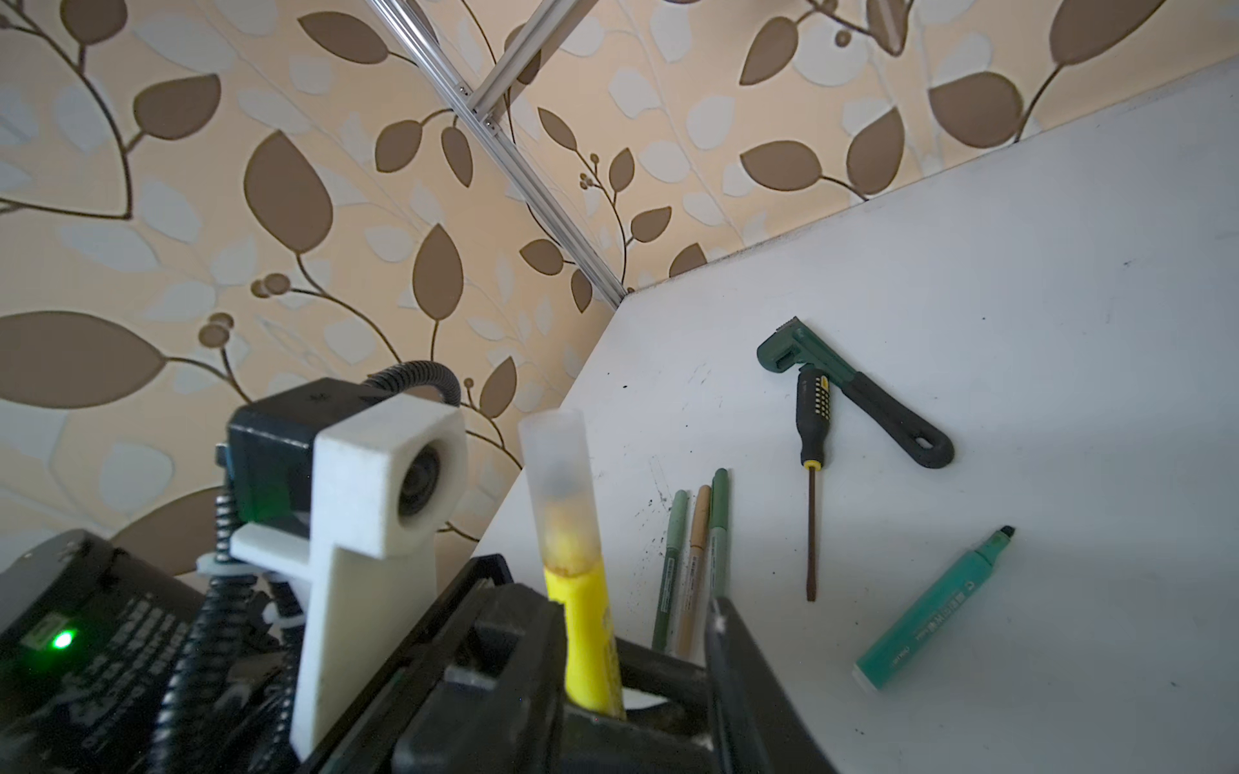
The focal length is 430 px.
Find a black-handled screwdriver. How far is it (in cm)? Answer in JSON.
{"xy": [810, 385], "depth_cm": 39.1}
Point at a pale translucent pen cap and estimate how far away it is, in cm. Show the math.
Pixel: (557, 474)
Opposite edges: (531, 497), (592, 488)
Apparent size = √((592 - 531)² + (497 - 488)²) = 62 px
Real size ≈ 1.5 cm
Distance from the camera = focal length × real size / apparent size = 430 × 1.5 / 62 = 10.4 cm
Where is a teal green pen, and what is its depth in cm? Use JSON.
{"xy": [720, 501], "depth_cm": 39.2}
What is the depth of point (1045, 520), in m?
0.251
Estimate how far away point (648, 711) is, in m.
0.117
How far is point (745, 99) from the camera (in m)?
0.579
